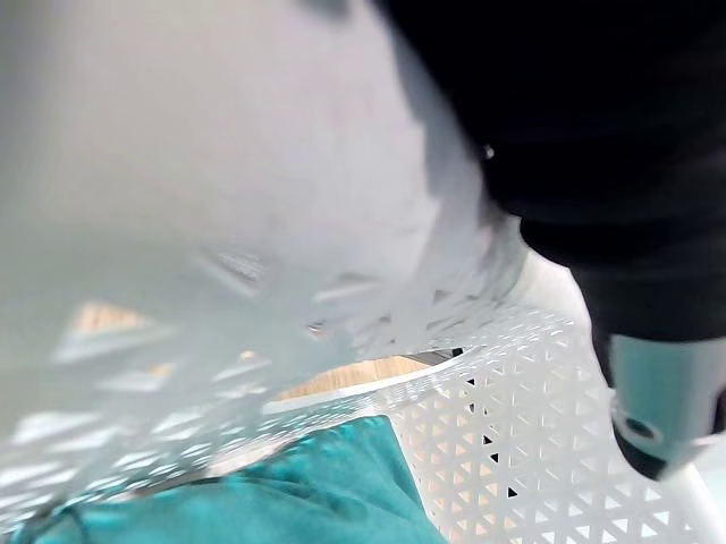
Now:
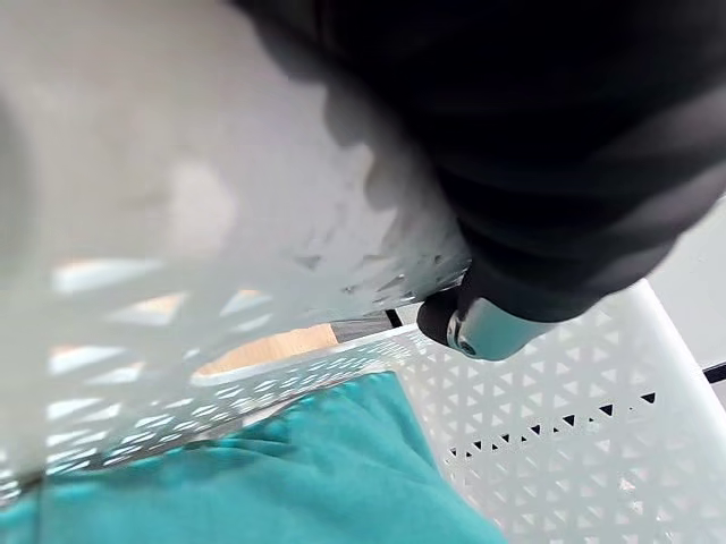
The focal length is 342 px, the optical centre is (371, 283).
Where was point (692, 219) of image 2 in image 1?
out of view
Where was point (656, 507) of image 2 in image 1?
out of view
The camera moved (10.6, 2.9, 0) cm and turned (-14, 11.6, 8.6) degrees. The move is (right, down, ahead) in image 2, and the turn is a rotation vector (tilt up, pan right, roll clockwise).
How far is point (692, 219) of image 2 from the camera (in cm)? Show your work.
In image 1: out of view, so can't triangulate
Depth ≈ 5.0 cm
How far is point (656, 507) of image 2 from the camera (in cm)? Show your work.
In image 1: out of view, so can't triangulate
Depth ≈ 16.0 cm
